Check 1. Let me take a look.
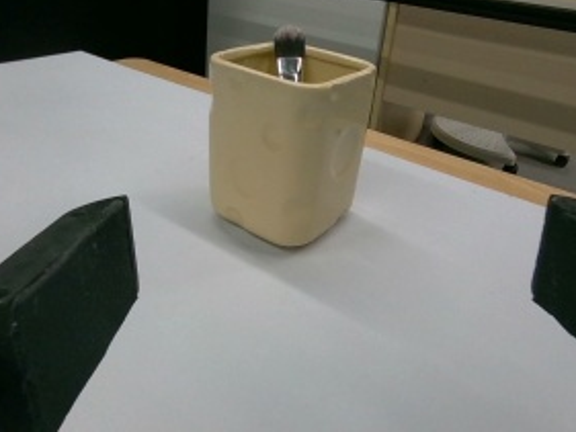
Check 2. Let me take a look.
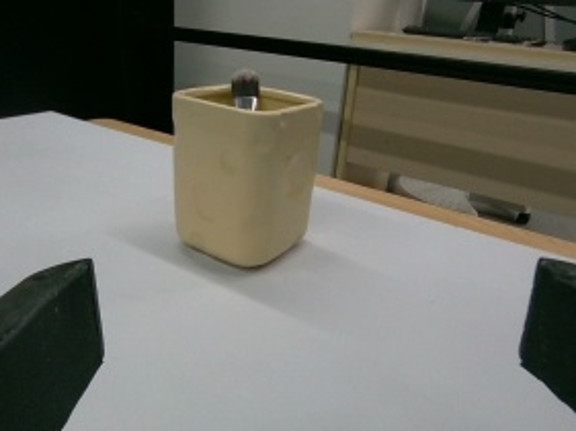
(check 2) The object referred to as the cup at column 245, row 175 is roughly 146 millimeters long.
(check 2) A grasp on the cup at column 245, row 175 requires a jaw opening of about 98 millimeters.
